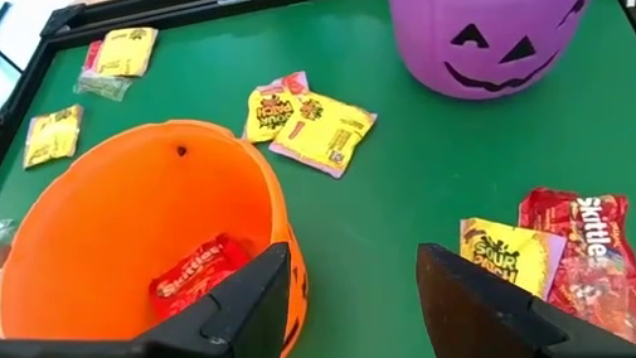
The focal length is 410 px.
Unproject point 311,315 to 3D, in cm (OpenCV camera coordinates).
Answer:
(-0.5, 10.8, 31.8)

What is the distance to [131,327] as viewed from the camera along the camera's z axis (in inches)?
11.95

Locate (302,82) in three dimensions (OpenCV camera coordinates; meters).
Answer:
(-0.017, -0.102, 0.435)

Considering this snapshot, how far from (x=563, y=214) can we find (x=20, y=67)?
2718 millimetres

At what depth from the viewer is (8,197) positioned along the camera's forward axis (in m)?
0.462

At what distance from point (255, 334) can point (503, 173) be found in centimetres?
32.5

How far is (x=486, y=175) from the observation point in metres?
0.348

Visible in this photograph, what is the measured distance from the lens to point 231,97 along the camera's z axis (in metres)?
0.468

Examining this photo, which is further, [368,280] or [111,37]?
[111,37]

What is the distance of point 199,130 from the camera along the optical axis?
26.9 centimetres

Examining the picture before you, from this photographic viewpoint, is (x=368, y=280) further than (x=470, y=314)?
Yes

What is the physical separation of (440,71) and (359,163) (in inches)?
4.17

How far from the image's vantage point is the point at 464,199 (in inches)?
13.43

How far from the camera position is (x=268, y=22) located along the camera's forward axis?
52.5 cm

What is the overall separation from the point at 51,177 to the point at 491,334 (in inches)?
20.61

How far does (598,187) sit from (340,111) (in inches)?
8.95

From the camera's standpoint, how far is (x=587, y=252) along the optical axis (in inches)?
11.17

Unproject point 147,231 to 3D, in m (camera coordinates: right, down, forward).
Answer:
(-0.138, 0.042, 0.324)

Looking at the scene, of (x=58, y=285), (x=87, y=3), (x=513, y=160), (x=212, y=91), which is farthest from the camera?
(x=87, y=3)

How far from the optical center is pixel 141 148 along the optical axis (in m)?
0.283

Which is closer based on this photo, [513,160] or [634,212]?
[634,212]

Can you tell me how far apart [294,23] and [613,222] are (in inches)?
15.55

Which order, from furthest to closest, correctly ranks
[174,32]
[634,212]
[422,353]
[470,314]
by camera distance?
[174,32]
[634,212]
[422,353]
[470,314]
